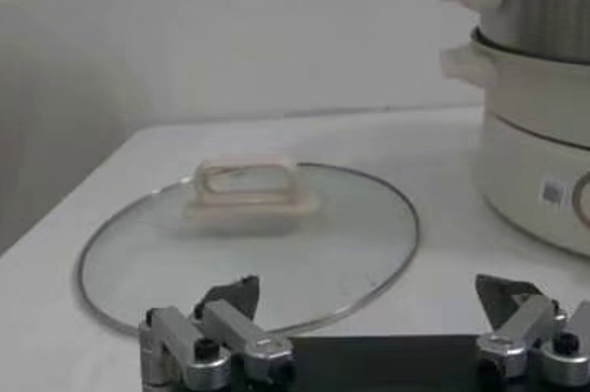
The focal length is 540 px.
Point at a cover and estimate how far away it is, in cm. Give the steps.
Location: (248, 244)
Endpoints: (84, 248), (416, 248)
Span in the image = 416 - 84 = 332 px
Physical span: about 28.1 cm
Depth = focal length * physical span / span in the image = 540 * 28.1 / 332 = 45.7 cm
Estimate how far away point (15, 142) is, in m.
0.818
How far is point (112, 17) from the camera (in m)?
0.748
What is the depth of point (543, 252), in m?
0.415
